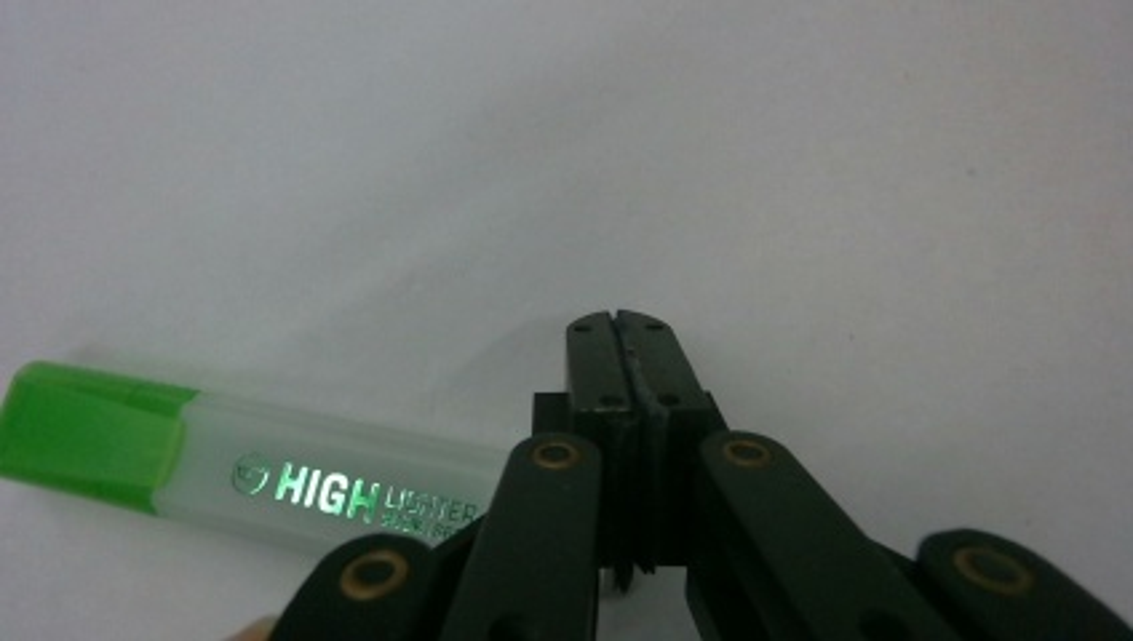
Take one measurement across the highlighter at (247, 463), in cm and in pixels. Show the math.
Real span ≈ 2.5 cm
Edges: (234, 530), (259, 405)
Span in the image = √((259 - 234)² + (530 - 405)²) = 127 px
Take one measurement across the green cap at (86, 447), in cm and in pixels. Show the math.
Real span ≈ 2.4 cm
Edges: (75, 493), (105, 374)
Span in the image = √((105 - 75)² + (493 - 374)²) = 123 px
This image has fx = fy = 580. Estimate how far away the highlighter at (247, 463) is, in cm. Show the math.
Distance from the camera = focal length · real span / span in the image = 580 · 2.5 / 127 = 11.4 cm
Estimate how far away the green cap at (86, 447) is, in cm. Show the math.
Distance from the camera = focal length · real span / span in the image = 580 · 2.4 / 123 = 11.3 cm
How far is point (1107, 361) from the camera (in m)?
0.108
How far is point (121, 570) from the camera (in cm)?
11.9
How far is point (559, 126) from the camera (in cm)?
13.5
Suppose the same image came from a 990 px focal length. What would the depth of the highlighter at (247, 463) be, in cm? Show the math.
Distance from the camera = focal length · real span / span in the image = 990 · 2.5 / 127 = 19.5 cm
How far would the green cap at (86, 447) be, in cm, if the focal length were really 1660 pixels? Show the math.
Distance from the camera = focal length · real span / span in the image = 1660 · 2.4 / 123 = 32.4 cm
